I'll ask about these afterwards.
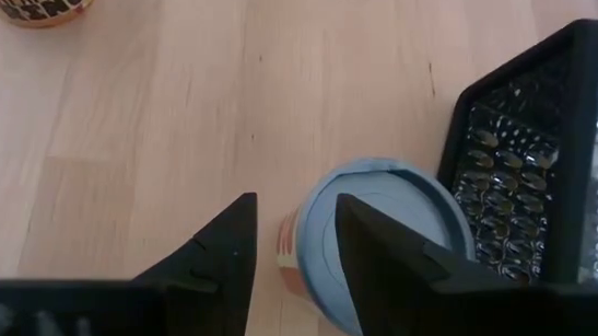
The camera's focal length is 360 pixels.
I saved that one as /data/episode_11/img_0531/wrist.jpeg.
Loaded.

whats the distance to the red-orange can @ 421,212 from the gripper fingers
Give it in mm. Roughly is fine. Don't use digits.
Forty-two millimetres.

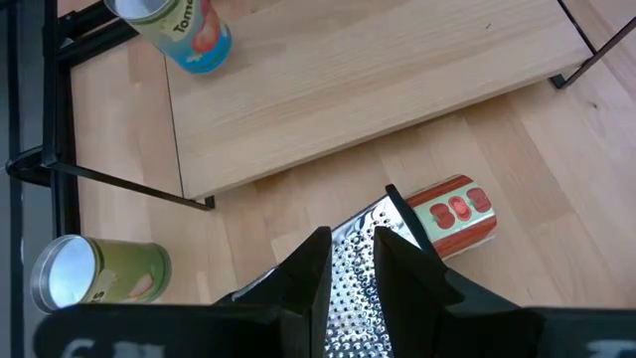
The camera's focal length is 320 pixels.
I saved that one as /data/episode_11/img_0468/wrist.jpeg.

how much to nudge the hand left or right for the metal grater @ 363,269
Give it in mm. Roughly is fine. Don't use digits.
Twenty-two millimetres right.

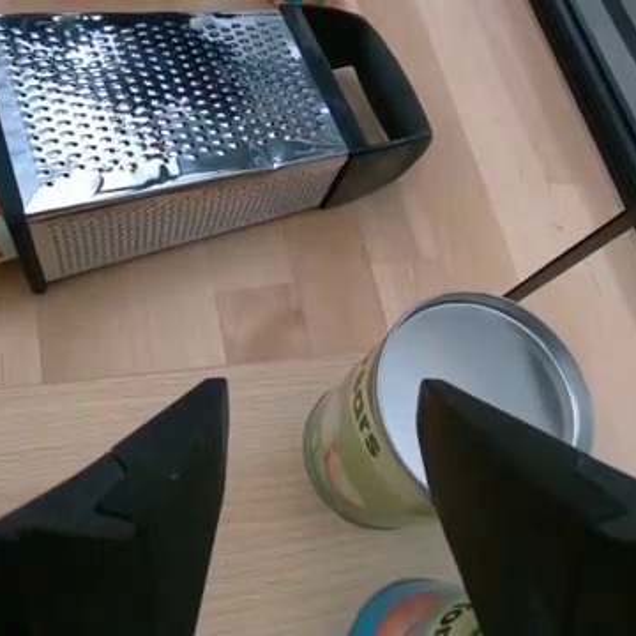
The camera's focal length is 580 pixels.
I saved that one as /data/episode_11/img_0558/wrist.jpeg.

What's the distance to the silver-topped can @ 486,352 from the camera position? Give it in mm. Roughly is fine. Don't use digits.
One hundred seventy-three millimetres.

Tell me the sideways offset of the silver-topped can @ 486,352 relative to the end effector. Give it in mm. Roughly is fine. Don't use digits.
Fifty-four millimetres right.

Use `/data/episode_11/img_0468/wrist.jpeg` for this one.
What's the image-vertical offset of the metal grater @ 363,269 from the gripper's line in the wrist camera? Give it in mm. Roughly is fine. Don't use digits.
Ninety-three millimetres down.

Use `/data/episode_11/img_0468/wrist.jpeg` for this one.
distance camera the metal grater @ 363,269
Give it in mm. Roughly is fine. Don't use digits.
Two hundred forty-nine millimetres.

